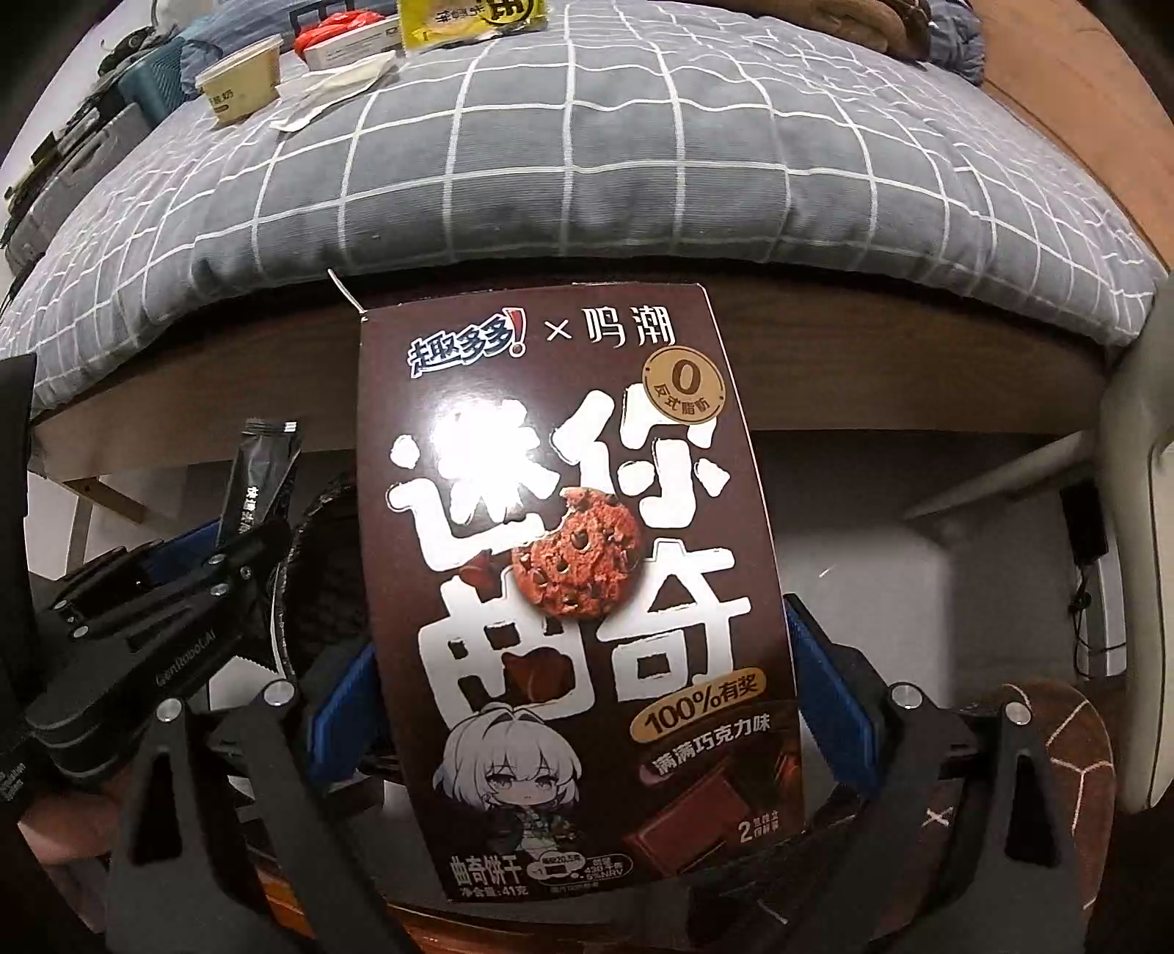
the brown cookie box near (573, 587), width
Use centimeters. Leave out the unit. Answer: 2.7
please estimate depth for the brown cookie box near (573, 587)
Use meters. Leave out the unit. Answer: 0.088
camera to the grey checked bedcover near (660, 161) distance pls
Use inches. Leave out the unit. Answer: 6.3
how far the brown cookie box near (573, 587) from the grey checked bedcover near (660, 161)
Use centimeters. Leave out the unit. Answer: 17.7
